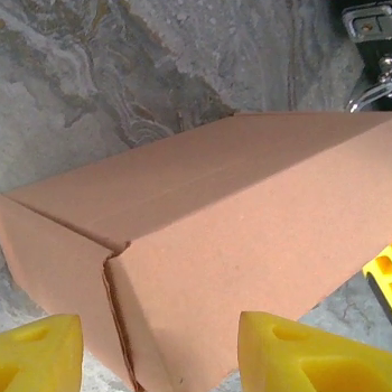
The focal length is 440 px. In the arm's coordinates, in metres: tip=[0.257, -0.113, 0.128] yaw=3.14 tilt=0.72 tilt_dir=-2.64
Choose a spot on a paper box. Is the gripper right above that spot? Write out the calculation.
Paper box: pixel (236, 205)
Where the gripper would land: (112, 307)
Error right in the picture ≈ 0.038 m
Error up in the picture ≈ 0.022 m
Picture right, in the arm's axes = (cos(yaw), sin(yaw)) = (cos(3.14), sin(3.14)) = (-1.000, 0.002)
Picture up, in the arm's axes = (-sin(yaw), cos(yaw)) = (-0.002, -1.000)
Move = error right × picture right + error up × picture up = 0.038 × (-1.000, 0.002) + 0.022 × (-0.002, -1.000) = (-0.038, -0.022) m
Goal = tip + move = (0.257, -0.113) + (-0.038, -0.022) = (0.219, -0.135) m
Distance to move = √((-0.038)² + (-0.022)²) = 0.044 m
Lined up (within 0.02 m)? 0.044 ≥ 0.02, so no
